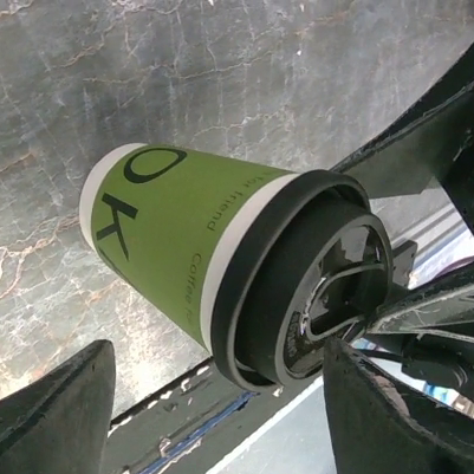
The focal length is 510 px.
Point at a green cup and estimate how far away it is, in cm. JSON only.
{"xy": [192, 213], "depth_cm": 18.2}
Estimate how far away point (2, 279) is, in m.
0.224
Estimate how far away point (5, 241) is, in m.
0.218
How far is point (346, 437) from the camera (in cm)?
11.5
